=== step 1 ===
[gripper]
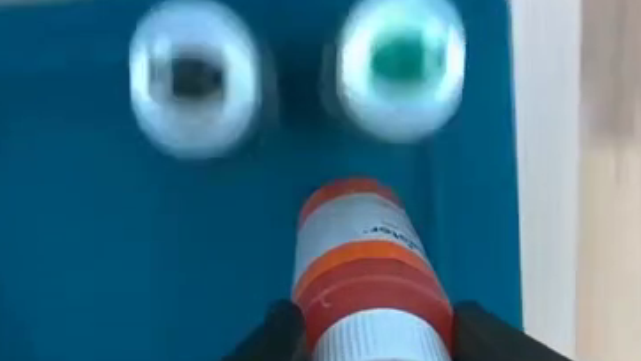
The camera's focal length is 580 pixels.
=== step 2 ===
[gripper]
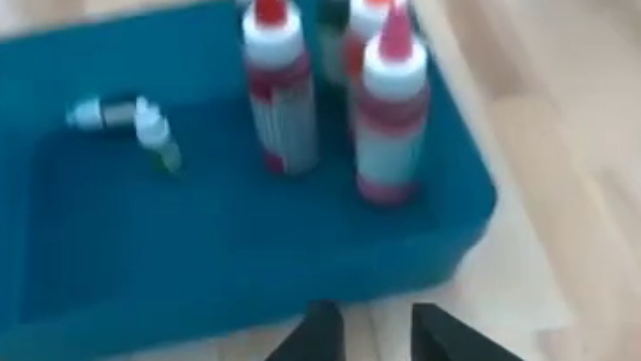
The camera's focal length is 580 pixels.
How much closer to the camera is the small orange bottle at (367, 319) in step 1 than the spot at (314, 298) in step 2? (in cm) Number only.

17.6

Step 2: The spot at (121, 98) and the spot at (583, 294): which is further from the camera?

spot at (121, 98)

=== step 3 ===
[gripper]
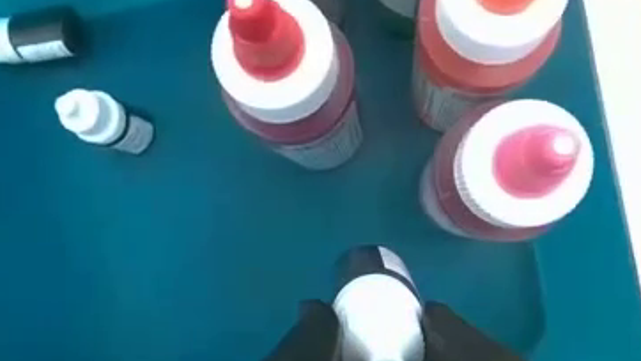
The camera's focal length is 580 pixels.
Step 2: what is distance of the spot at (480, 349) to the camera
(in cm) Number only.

8.1

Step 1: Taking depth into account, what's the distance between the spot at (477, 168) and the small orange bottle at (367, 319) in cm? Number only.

9.3

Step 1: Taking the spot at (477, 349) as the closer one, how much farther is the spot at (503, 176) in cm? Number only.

7.4

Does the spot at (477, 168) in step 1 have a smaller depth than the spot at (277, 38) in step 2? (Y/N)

Y

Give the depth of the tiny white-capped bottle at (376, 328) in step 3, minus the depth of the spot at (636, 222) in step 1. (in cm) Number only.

-13.2

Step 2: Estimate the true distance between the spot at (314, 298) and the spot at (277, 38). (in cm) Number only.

12.1

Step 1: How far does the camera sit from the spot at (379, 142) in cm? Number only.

22.2

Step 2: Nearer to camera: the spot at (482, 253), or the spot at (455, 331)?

spot at (455, 331)

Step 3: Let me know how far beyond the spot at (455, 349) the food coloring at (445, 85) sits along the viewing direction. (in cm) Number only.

7.3

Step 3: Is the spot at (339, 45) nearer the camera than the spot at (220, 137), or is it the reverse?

spot at (339, 45)

